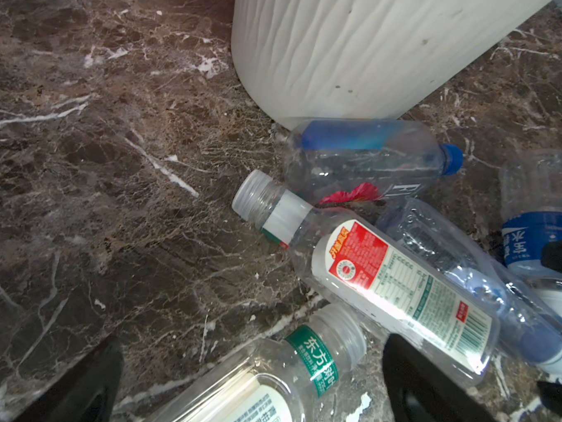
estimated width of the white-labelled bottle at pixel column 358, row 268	2.1 inches.
